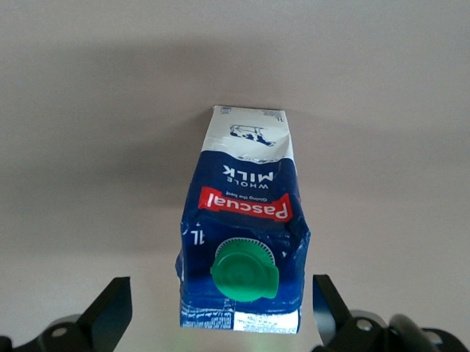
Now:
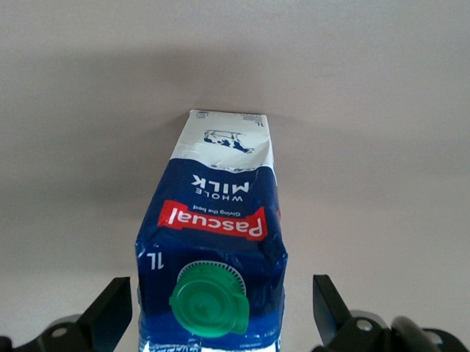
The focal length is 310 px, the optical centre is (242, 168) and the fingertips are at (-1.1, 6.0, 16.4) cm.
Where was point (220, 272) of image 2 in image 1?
[254, 247]
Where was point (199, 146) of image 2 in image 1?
[226, 139]
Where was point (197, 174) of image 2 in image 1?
[226, 165]
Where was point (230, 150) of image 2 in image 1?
[254, 143]
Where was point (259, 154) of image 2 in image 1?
[280, 147]
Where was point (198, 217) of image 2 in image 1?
[231, 202]
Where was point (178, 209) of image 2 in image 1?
[214, 195]
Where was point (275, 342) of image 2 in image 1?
[297, 310]
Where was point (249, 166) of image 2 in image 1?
[272, 157]
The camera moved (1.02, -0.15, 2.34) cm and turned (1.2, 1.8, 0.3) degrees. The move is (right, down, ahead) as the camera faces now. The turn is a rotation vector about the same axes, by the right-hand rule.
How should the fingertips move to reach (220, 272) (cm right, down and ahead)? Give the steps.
Match in image 1: (254, 247)
Lens distortion: small
Without the rotation = (254, 247) rotated by (-1.2, -1.8, -0.3) degrees = (245, 254)
Disparity in x = 245 − 220 = 25 px
Pixels from centre = 245 − 242 = 3 px
Depth = (focal length × move right − pixels from centre × move ahead) ÷ disparity = (310 × 1.02 − 3 × 2.34) ÷ 25 = (316.2 − 7.02) ÷ 25 = 309.18 ÷ 25 = 12.4 cm
Right of the camera = (x − centre x) × depth ÷ focal length = (220 − 242) × 12.4 ÷ 310 = -0.9 cm
Down from the camera = (y − centre y) × depth ÷ focal length = (272 − 168) × 12.4 ÷ 310 = 4.2 cm
Offset = (right, down, depth) − fingertips = (-0.9, 4.2, 12.4) − (-1.1, 6.0, 16.4) = (0.2, -1.8, -4.0) cm
Between the fingers? no
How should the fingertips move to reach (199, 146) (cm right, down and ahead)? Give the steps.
Match in image 1: (226, 139)
Lens distortion: small
Without the rotation = (226, 139) rotated by (-1.2, -1.8, -0.3) degrees = (216, 146)
Disparity in x = 216 − 199 = 17 px
Pixels from centre = 216 − 242 = -26 px
Depth = (focal length × move right − pixels from centre × move ahead) ÷ disparity = (310 × 1.02 − (-26) × 2.34) ÷ 17 = (316.2 − (-60.84)) ÷ 17 = 377.04 ÷ 17 = 22.2 cm
Right of the camera = (x − centre x) × depth ÷ focal length = (199 − 242) × 22.2 ÷ 310 = -3.1 cm
Down from the camera = (y − centre y) × depth ÷ focal length = (146 − 168) × 22.2 ÷ 310 = -1.6 cm
Offset = (right, down, depth) − fingertips = (-3.1, -1.6, 22.2) − (-1.1, 6.0, 16.4) = (-2.0, -7.6, 5.8) cm
Between the fingers? no
